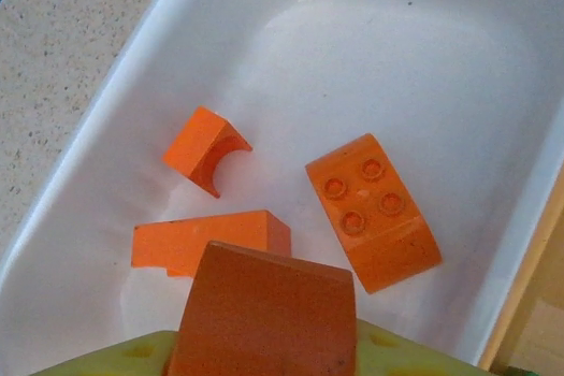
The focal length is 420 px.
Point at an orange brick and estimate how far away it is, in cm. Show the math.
Location: (172, 245)
Endpoints: (132, 254), (289, 235)
Size in pixels = sqrt((289 - 132)^2 + (254 - 235)^2) = 158 px
True size ≈ 7.0 cm
Depth = focal length * true size / size in pixels = 420 * 7.0 / 158 = 18.6 cm
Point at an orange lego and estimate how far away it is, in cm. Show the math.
Location: (377, 219)
Endpoints: (340, 147), (406, 277)
Size in pixels = sqrt((406 - 340)^2 + (277 - 147)^2) = 146 px
True size ≈ 5.8 cm
Depth = focal length * true size / size in pixels = 420 * 5.8 / 146 = 16.7 cm
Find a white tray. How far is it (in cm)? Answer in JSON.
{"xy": [436, 41], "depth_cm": 18.7}
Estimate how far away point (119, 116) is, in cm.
18.9
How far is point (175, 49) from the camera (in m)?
0.20
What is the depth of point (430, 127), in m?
0.18
